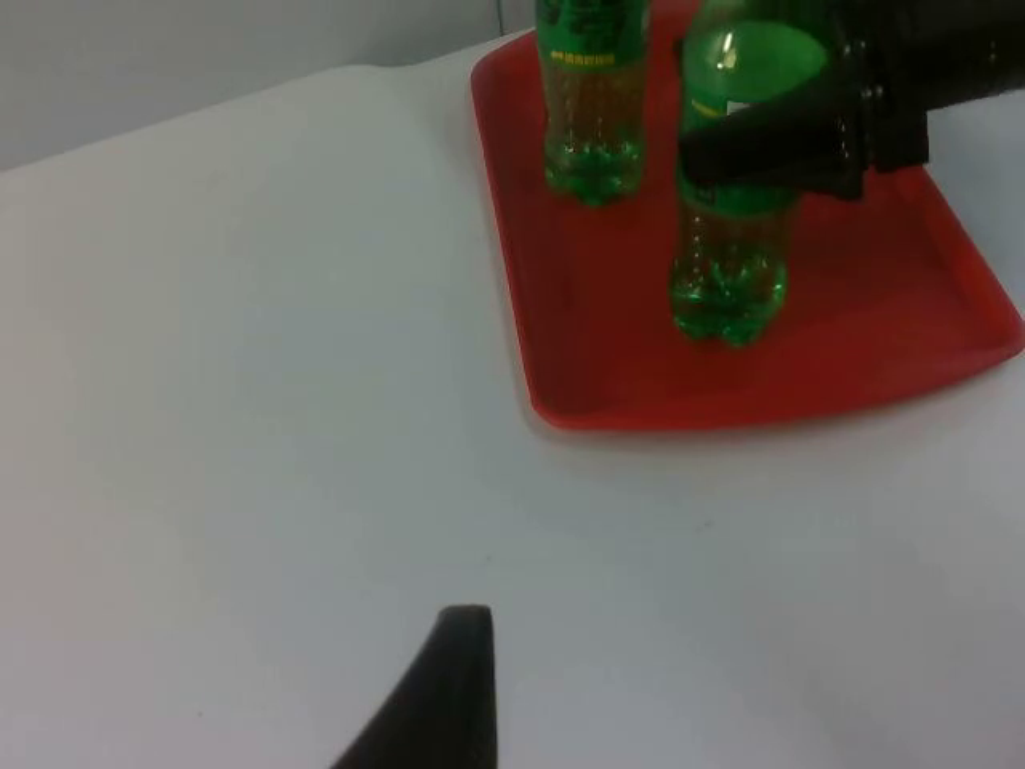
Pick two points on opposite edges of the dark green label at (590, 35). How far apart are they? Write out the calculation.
Real size ≈ 5.8 cm
Edge pixels: (538, 35), (647, 35)
Size in pixels = 647 - 538 = 109 px
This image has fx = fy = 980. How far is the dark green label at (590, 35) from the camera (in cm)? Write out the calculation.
Distance = focal length * real size / size in pixels = 980 * 5.8 / 109 = 52.1 cm
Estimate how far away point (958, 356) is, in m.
0.509
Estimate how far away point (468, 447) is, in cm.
50.0
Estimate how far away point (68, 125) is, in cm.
68.3
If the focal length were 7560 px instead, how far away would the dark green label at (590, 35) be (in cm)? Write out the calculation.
Distance = focal length * real size / size in pixels = 7560 * 5.8 / 109 = 402.3 cm
